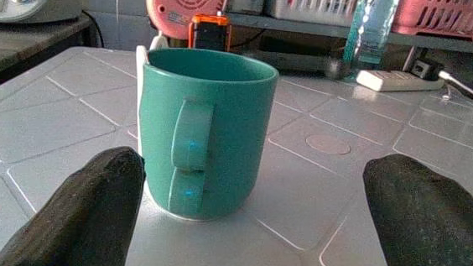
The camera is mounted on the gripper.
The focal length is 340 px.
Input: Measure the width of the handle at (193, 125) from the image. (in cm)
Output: It's about 1.6 centimetres across.
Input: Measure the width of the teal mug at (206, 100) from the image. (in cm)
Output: It's about 7.1 centimetres across.
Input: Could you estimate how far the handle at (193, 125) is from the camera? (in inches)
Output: Roughly 6.3 inches from the viewpoint.
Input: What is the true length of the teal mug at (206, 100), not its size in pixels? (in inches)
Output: Roughly 4.5 inches.
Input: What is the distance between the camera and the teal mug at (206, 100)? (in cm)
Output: It's 16.6 centimetres away.
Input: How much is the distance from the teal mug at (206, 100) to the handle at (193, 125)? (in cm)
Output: Straight line: 1.5 centimetres.
